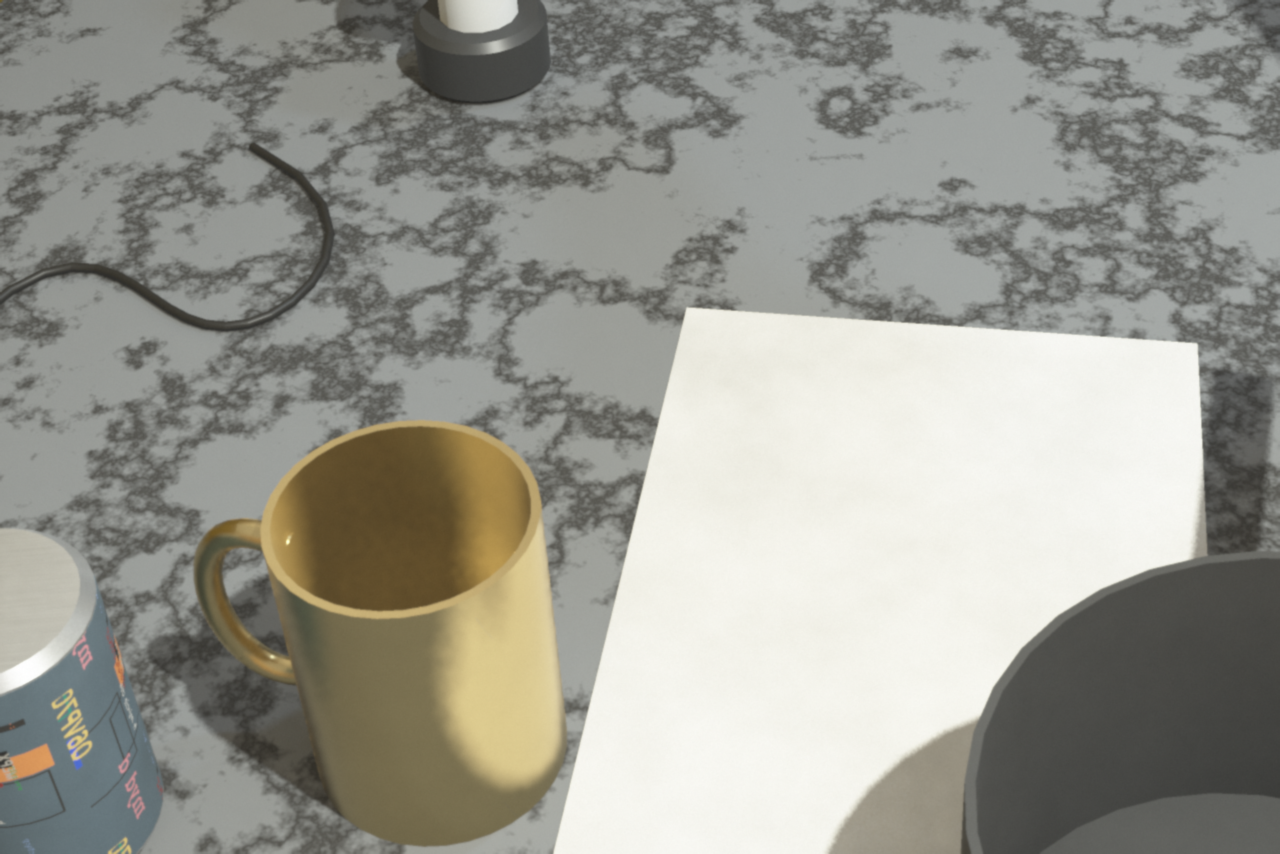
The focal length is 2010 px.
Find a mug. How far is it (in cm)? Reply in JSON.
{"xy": [420, 681], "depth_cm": 62.5}
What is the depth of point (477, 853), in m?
0.679
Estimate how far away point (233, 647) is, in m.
0.699
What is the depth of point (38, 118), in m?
1.029
